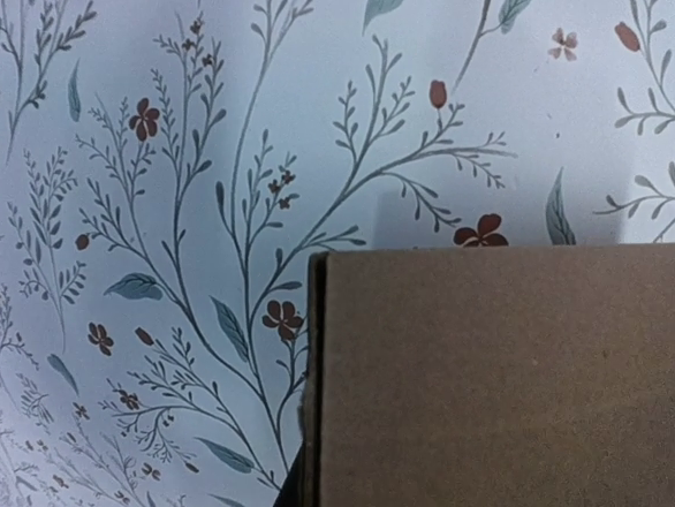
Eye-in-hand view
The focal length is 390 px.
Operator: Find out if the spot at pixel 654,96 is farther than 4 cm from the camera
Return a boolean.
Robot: True
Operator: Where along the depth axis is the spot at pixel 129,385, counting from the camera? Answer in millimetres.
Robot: Around 167 mm.
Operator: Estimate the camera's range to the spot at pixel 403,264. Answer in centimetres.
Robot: It's 6.9 cm away.
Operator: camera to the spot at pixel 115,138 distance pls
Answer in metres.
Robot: Maybe 0.127 m.
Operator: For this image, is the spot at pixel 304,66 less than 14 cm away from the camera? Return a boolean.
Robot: True
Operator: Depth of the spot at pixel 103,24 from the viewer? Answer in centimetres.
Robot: Around 11.3 cm.
